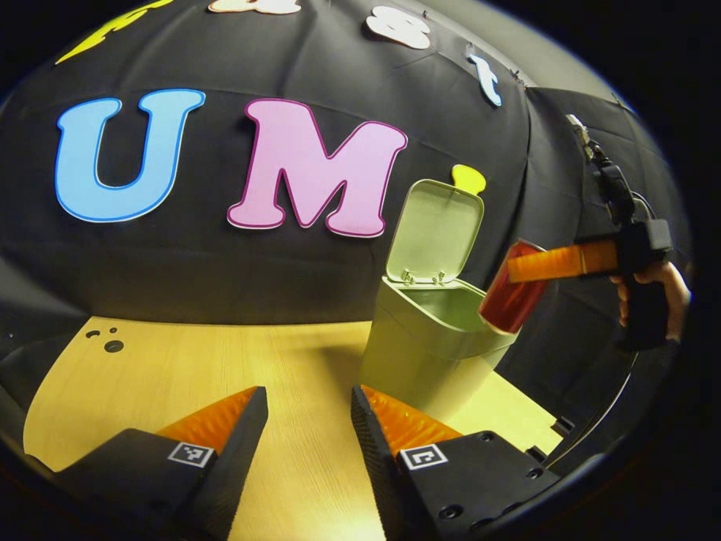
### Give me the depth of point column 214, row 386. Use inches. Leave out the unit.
15

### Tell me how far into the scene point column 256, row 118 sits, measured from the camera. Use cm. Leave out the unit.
36

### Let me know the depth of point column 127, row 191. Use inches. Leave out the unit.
11

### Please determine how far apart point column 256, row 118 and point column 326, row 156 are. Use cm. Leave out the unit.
17

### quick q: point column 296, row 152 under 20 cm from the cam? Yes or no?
No.

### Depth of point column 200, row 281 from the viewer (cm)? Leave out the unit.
47

